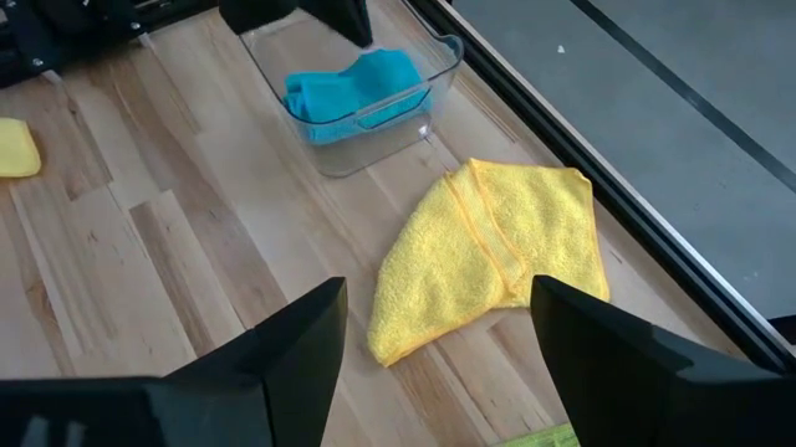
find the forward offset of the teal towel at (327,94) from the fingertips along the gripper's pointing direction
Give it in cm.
approx. 33.2 cm
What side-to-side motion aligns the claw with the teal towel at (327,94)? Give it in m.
left by 0.092 m
